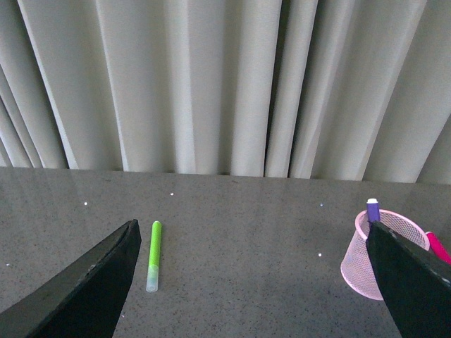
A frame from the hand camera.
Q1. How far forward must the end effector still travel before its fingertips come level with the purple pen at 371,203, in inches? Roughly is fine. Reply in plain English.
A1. For the fingertips to be even with the purple pen at 371,203, the arm must advance 9 in.

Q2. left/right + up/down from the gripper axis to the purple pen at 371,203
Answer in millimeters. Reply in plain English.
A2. To line the gripper up with the purple pen at 371,203 in its own frame, it should move 197 mm right and 165 mm down.

